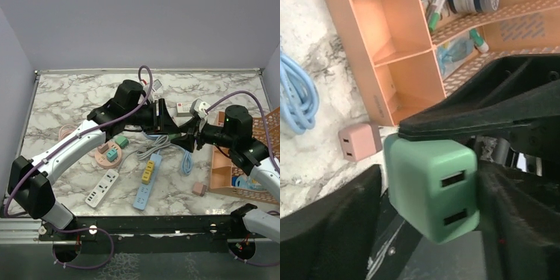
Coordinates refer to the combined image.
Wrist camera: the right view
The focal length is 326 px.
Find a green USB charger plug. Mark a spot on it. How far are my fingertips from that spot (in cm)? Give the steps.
Where the fingertips would meet: pixel (428, 170), depth ~ 14.9 cm
Green USB charger plug: pixel (431, 185), depth ~ 13.2 cm
Ahead = object depth - fingertip depth = 13.2 - 14.9 = -1.7 cm
Right of the fingertips ~ 0.2 cm
Down from the fingertips ~ 0.4 cm
Straight-line distance = sqrt(ahead**2 + right**2 + down**2) = sqrt((-1.7)**2 + 0.2**2 + 0.4**2) = 1.8 cm
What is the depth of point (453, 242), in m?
0.626
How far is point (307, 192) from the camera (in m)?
0.376
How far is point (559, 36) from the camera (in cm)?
56.8
